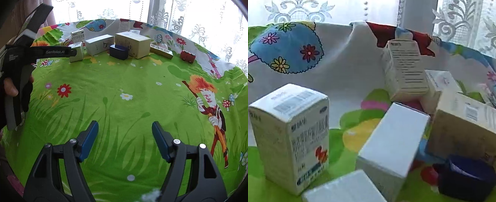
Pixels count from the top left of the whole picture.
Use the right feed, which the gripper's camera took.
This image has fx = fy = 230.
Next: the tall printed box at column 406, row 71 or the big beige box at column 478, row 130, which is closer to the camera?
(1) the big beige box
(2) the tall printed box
1
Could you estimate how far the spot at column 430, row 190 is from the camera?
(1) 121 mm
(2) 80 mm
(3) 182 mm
3
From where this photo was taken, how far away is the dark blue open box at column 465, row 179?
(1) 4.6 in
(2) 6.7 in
2
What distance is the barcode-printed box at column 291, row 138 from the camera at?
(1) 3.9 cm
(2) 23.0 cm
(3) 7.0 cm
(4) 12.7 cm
4
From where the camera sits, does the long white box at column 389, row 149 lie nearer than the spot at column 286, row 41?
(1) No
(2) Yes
2
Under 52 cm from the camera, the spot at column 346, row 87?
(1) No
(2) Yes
2
